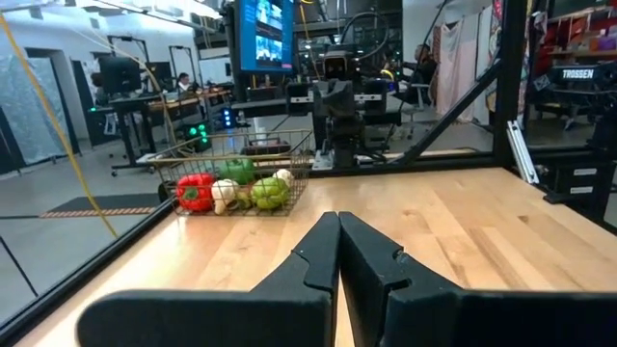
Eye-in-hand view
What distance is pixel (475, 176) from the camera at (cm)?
68.3 cm

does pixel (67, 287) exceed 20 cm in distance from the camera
yes

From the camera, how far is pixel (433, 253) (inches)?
16.7 in

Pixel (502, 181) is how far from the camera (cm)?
64.6 cm

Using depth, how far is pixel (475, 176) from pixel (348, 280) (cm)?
68.7 cm

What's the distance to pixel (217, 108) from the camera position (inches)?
226.9 in

